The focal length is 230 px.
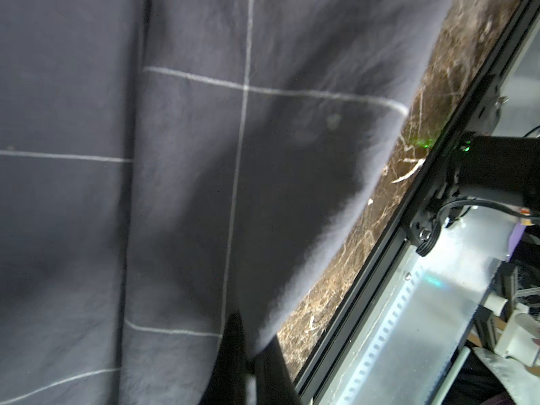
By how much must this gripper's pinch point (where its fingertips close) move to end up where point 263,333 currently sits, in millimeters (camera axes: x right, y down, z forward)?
(3, -7, -17)

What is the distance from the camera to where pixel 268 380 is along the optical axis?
2.46 inches

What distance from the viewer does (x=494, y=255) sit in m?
0.549

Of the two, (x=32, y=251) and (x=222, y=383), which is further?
(x=32, y=251)

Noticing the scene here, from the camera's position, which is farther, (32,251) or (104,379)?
(104,379)

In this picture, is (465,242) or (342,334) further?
(465,242)

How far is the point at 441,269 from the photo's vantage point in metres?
0.366

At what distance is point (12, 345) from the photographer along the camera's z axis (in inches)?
3.45

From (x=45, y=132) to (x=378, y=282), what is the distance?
0.293 m

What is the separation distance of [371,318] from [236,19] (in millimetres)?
297

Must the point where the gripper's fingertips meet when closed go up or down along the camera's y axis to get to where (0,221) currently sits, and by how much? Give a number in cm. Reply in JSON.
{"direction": "up", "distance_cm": 4.2}

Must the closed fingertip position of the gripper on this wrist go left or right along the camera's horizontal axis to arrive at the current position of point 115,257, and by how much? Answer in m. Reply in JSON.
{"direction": "left", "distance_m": 0.067}

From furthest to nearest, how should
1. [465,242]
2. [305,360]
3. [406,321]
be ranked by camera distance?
[465,242]
[406,321]
[305,360]

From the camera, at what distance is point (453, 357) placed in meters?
0.571

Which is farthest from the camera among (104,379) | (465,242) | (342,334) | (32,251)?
(465,242)

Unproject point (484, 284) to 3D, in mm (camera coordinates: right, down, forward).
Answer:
(498, 178, 563)

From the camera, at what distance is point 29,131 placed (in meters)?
0.072

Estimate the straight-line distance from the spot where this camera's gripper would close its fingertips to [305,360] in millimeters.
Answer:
158

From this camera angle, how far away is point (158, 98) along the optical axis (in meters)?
0.078

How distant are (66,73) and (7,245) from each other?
0.064 meters

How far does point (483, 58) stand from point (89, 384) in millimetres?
440

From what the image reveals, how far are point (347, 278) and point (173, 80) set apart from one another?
0.212 metres

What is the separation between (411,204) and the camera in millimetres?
253

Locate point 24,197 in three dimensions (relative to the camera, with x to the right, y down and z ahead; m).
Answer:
(-0.089, -0.002, 0.077)

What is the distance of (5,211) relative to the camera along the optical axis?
2.95 inches

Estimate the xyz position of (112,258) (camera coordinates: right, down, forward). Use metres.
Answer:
(-0.074, 0.025, 0.102)

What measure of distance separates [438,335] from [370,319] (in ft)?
0.937
